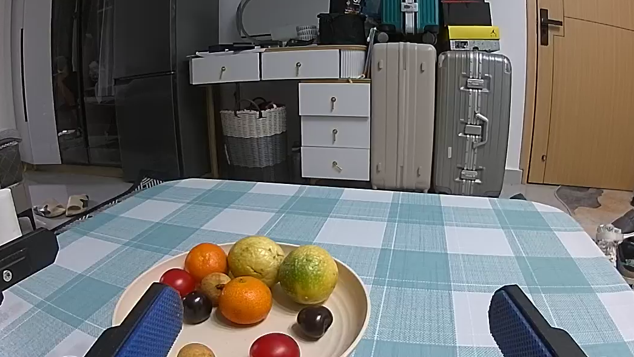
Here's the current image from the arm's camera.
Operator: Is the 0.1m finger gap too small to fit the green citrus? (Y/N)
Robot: N
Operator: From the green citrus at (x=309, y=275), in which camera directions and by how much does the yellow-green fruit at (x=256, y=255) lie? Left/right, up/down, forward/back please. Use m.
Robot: 0.047m to the left, then 0.011m up, then 0.020m forward
